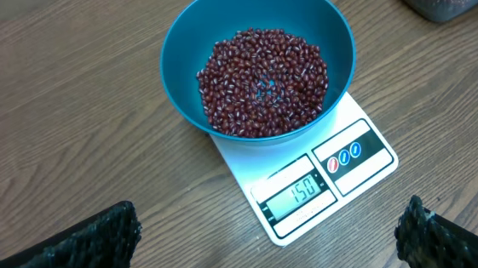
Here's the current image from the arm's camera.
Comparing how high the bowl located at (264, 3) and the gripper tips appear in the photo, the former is higher.
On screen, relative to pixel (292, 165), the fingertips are lower.
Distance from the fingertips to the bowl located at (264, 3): 24.7 centimetres.
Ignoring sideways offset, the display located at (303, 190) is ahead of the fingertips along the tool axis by 14.3 centimetres.
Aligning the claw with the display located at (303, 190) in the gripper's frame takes 3.0 centimetres to the right and 10.9 centimetres down.
